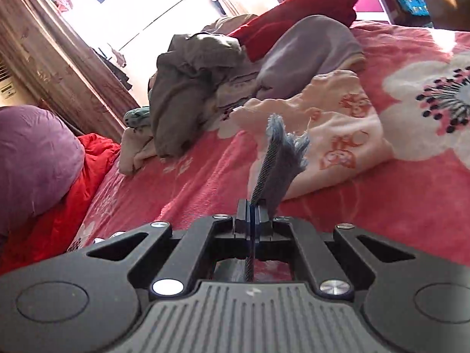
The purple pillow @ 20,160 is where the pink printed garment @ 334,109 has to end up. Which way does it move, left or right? left
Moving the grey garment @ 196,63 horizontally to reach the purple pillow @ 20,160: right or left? left
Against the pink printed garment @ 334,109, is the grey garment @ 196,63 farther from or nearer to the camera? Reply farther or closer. farther
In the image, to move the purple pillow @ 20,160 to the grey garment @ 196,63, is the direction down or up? up
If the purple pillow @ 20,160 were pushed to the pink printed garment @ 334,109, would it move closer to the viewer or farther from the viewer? closer
